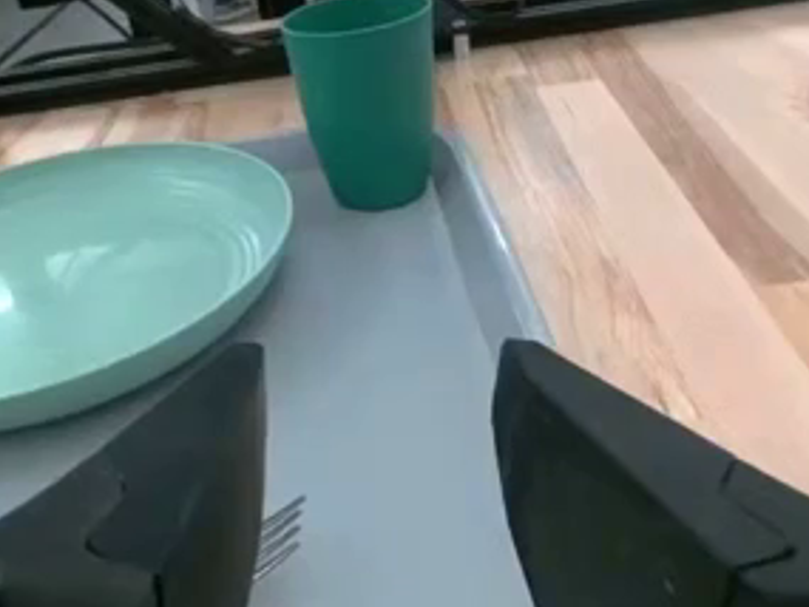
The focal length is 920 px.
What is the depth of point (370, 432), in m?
0.339
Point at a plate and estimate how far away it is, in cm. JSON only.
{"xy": [61, 276], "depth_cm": 48.8}
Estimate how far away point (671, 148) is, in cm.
51.2
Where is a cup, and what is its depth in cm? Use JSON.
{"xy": [376, 180], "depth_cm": 49.9}
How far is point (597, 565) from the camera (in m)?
0.076
